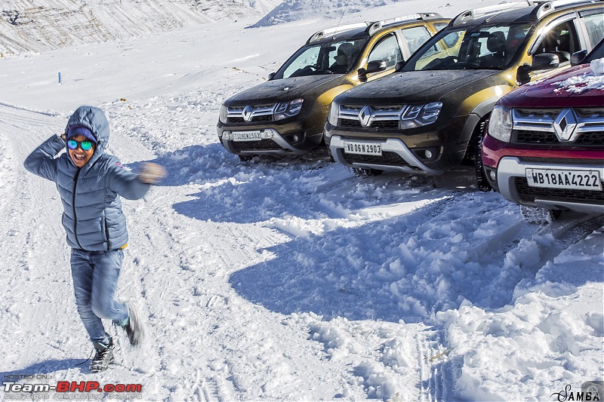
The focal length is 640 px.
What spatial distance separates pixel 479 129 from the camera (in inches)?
237

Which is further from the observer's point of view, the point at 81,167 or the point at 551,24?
the point at 551,24

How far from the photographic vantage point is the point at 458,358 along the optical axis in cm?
337

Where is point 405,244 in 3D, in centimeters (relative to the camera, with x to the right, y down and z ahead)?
(80, 34, 494)

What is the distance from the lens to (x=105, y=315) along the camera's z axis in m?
3.71

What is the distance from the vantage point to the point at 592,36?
21.5ft

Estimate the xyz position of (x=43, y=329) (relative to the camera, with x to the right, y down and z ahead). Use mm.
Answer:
(-1764, 876, 4348)

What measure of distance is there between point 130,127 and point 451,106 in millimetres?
8829

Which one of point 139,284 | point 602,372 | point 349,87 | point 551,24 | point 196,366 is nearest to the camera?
point 602,372

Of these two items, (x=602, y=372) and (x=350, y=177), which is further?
(x=350, y=177)

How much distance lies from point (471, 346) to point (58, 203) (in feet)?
19.2

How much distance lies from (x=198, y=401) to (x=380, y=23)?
666cm

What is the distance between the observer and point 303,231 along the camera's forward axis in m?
5.67

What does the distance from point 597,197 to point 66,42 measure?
247ft

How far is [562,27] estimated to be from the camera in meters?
6.53

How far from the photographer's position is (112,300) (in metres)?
3.75

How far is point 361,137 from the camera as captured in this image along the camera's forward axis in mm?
6398

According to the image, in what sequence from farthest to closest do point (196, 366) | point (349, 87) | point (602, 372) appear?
point (349, 87), point (196, 366), point (602, 372)

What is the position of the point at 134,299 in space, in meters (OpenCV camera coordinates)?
(-1.23, 0.73, 4.68)

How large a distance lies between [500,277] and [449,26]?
4196 mm

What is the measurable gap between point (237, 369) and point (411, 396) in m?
1.00

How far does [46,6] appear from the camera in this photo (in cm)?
7956

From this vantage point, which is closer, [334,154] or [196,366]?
[196,366]
